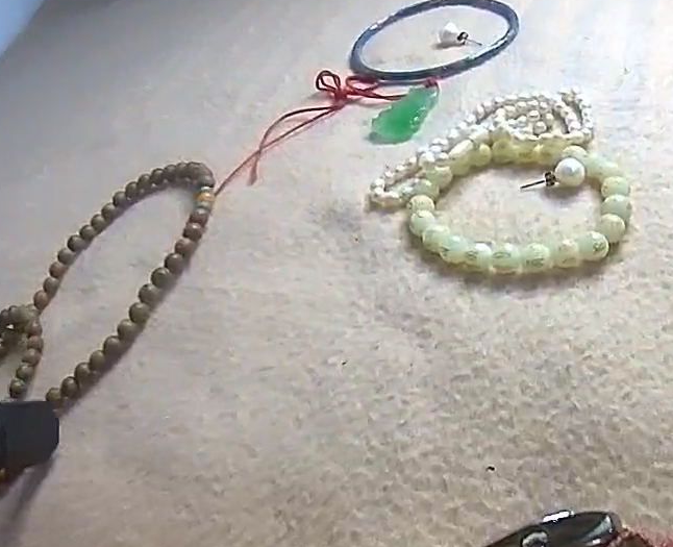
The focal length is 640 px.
Is point 390,79 set back farther from the camera than the point @ 421,380?
Yes
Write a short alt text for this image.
Assorted beads, a bangle and a green pendant spread out on a pale surface.
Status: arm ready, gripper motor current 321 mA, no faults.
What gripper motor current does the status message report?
321 mA
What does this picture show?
Several pieces of jewellery, including beaded strands, a dark bangle, pearl-like studs and a green pendant on a red cord, are laid out on a pale, textured surface.
